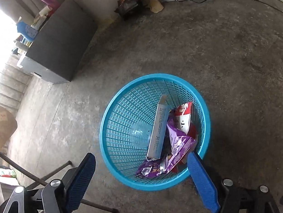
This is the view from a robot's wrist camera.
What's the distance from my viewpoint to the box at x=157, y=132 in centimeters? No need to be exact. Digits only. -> 31
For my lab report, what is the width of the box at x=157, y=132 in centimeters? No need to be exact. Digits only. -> 3
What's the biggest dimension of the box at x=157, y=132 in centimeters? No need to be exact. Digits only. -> 16
